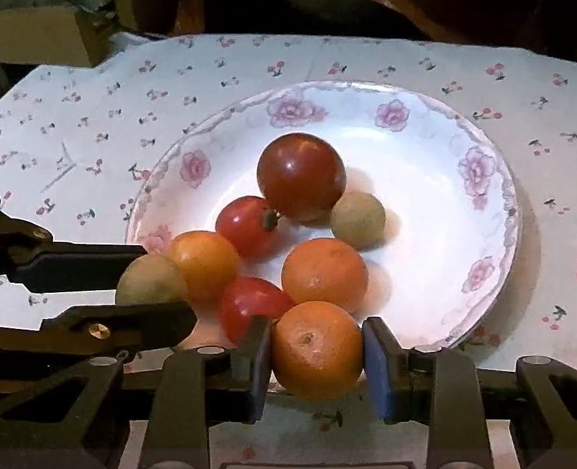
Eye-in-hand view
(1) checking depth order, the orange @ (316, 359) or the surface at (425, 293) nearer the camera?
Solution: The orange @ (316, 359)
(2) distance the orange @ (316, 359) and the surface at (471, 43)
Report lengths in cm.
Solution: Around 33.4 cm
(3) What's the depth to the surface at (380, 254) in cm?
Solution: Around 23.1 cm
